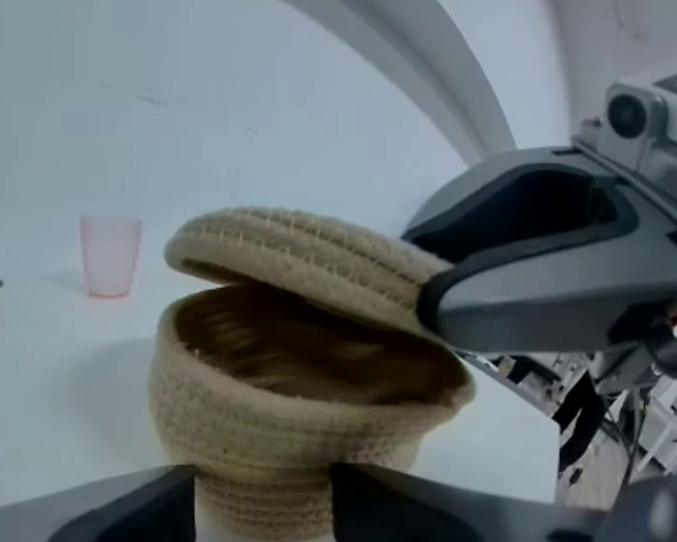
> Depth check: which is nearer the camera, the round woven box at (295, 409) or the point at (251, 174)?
The round woven box at (295, 409).
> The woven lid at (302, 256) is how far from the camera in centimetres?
7.1 centimetres.
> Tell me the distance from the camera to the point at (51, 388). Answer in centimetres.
10.1 centimetres.
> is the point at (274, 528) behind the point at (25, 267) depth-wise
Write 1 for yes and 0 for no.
0
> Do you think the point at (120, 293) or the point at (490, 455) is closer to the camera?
The point at (490, 455).
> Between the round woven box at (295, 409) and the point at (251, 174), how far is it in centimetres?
49.3 centimetres.
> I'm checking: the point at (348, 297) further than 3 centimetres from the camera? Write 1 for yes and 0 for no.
1
